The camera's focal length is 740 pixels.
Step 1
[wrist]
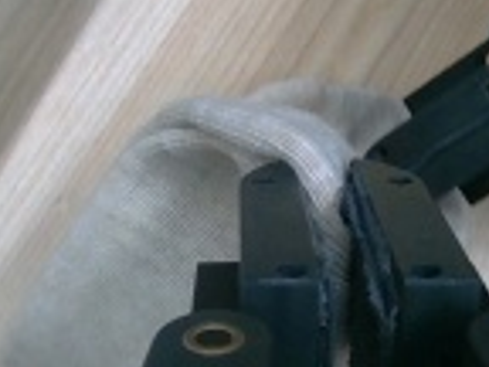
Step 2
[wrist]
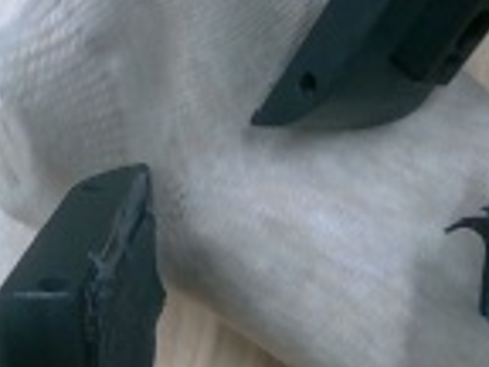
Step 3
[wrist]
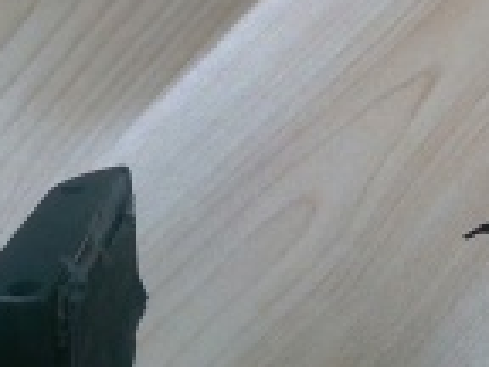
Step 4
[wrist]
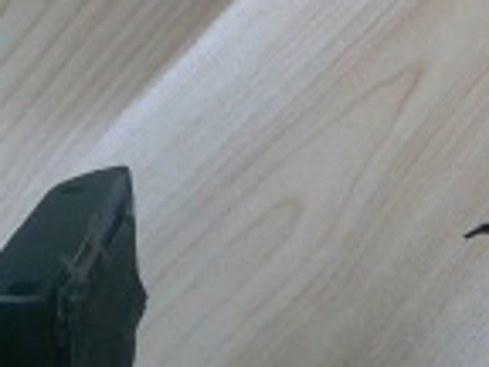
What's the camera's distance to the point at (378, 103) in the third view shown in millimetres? Estimated at 193 millimetres.
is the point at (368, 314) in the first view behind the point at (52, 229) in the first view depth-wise no
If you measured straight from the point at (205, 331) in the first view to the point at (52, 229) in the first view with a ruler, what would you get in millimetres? They're about 99 millimetres apart.
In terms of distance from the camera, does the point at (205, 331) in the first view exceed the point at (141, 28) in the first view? no
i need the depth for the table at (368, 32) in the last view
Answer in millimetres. Looks like 196 millimetres.
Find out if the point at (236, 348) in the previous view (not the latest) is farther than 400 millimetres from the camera no
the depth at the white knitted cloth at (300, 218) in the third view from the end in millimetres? 100 millimetres or so.
